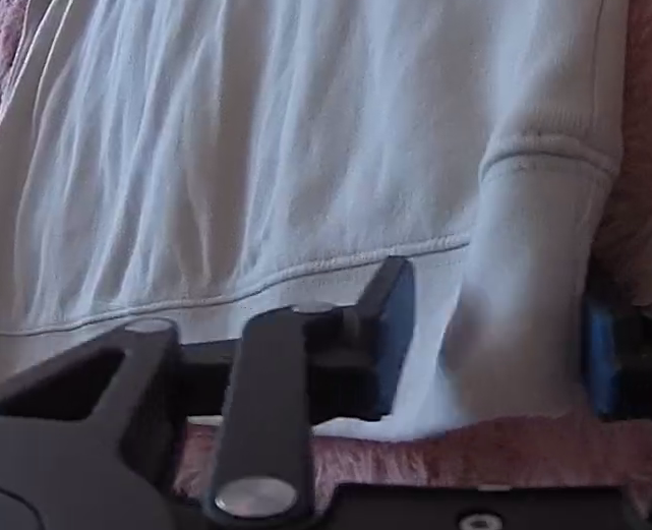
Query: how far apart pixel (100, 17) and pixel (484, 91)
(1) 30.0 cm
(2) 64.9 cm
Result: (1) 30.0 cm
Query: Camera distance of pixel (290, 101)?
(1) 11.7 cm
(2) 25.6 cm
Result: (2) 25.6 cm
Query: Looking at this photo, what's the depth of pixel (100, 17)?
(1) 135.3 cm
(2) 75.1 cm
(3) 41.7 cm
Result: (3) 41.7 cm
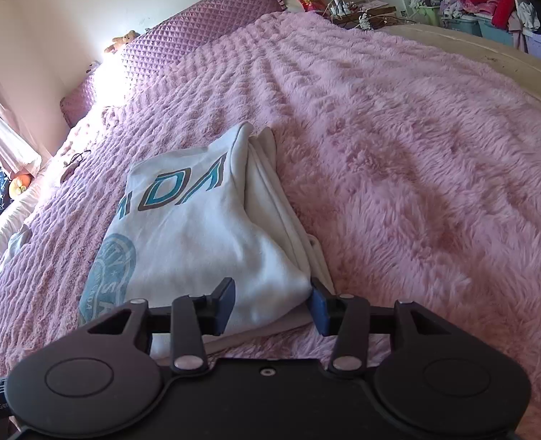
Query: how far apart pixel (172, 286) and pixel (194, 246)
[centimetres]
Result: 3.0 cm
Query: Camera distance of pixel (339, 8)?
(1) 105.6 cm
(2) 73.0 cm
Result: (1) 105.6 cm
Query: Looking at this photo, what's the depth of pixel (354, 316)?
(1) 17.3 cm
(2) 8.0 cm
(3) 11.7 cm
(4) 25.4 cm
Result: (2) 8.0 cm
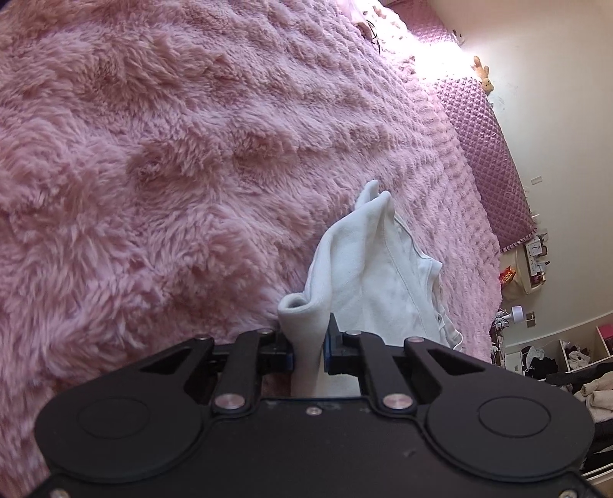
Query: how far apart pixel (499, 203) and pixel (468, 387)
(1) 203.9 cm
(2) 413.7 cm
(3) 839.2 cm
(4) 1702.3 cm
Result: (1) 203.9 cm
Query: Camera distance of pixel (468, 387)?
(1) 5.9 cm
(2) 9.6 cm
Result: (1) 5.9 cm
Query: Looking at this photo, what's the depth of pixel (160, 63)?
(1) 4.7 cm
(2) 7.4 cm
(3) 11.6 cm
Result: (3) 11.6 cm
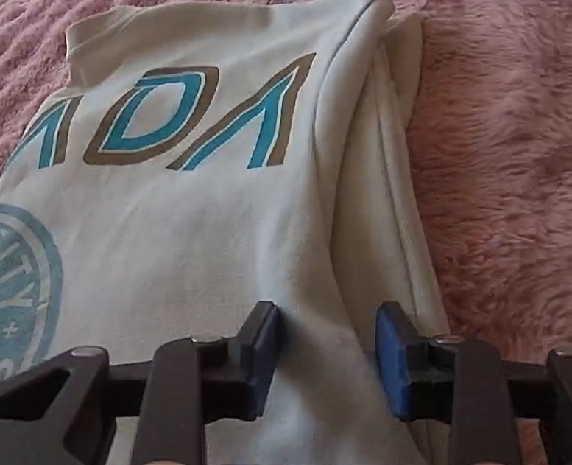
Query: how far apart pixel (272, 226) and pixel (92, 206)
(1) 5.2 cm
(2) 9.5 cm
Result: (2) 9.5 cm
Query: Camera distance of pixel (486, 263)?
(1) 17.3 cm
(2) 8.2 cm
(3) 3.9 cm
(4) 1.8 cm
Result: (1) 17.3 cm
Query: Looking at this photo, what's the depth of pixel (416, 89)?
(1) 24.1 cm
(2) 14.9 cm
(3) 38.9 cm
(4) 9.2 cm
Result: (1) 24.1 cm
